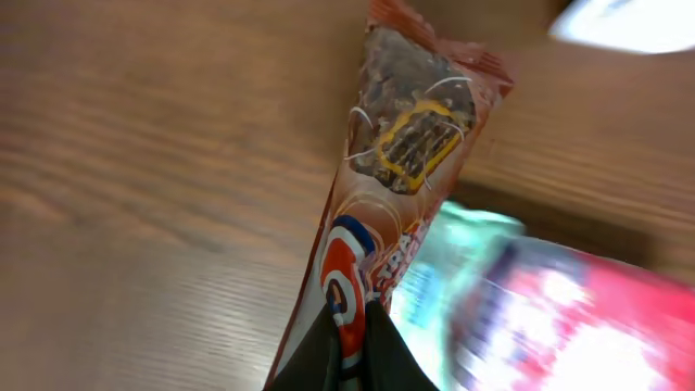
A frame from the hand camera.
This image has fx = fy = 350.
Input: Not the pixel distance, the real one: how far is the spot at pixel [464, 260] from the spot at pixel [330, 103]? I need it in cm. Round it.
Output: The distance is about 12 centimeters.
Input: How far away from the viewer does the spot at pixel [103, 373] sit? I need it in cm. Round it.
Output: 22 centimeters from the camera.
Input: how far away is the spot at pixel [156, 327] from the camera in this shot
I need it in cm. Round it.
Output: 22 centimeters from the camera.
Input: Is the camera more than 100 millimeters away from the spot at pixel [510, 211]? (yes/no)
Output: yes
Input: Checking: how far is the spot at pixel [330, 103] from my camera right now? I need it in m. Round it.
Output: About 0.23 meters from the camera.
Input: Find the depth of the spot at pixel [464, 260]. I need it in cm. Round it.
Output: 19 centimeters from the camera.
